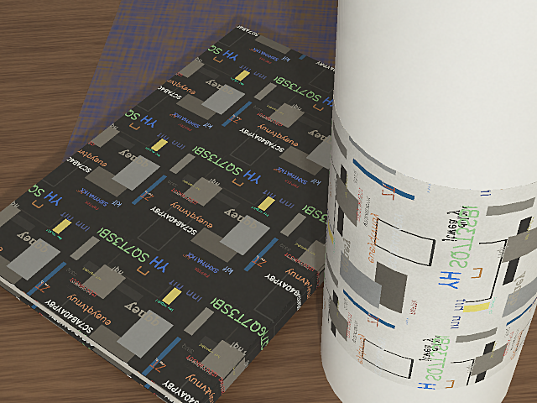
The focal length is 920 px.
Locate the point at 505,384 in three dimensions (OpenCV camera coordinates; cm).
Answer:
(10.1, 7.8, 39.1)

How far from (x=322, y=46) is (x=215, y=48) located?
6.9cm

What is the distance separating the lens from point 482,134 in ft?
0.867

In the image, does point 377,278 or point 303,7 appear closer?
point 377,278

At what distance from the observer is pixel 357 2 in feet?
0.859

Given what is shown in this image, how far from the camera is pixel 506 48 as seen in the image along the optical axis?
241 mm

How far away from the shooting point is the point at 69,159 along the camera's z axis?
0.495m

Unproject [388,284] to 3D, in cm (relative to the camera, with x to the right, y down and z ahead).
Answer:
(4.3, 2.9, 32.7)

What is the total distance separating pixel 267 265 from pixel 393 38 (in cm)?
20.7

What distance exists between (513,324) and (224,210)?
0.568 feet

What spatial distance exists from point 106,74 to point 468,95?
13.72 inches

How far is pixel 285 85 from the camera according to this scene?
535 millimetres

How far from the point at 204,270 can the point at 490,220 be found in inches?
7.24

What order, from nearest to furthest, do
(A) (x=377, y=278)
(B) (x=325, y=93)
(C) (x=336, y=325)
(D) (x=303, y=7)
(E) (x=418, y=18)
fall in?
1. (E) (x=418, y=18)
2. (A) (x=377, y=278)
3. (C) (x=336, y=325)
4. (B) (x=325, y=93)
5. (D) (x=303, y=7)

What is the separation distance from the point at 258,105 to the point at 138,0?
14.6 cm

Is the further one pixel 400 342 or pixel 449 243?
pixel 400 342

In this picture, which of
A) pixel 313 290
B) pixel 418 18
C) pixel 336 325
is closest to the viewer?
pixel 418 18

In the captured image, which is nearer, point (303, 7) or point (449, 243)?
point (449, 243)

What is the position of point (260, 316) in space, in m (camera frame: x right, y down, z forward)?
(-0.004, 0.053, 0.423)

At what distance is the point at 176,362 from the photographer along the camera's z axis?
40.7 cm

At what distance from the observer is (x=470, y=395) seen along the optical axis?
0.373m

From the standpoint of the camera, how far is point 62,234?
0.459 metres

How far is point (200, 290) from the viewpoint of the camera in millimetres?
434
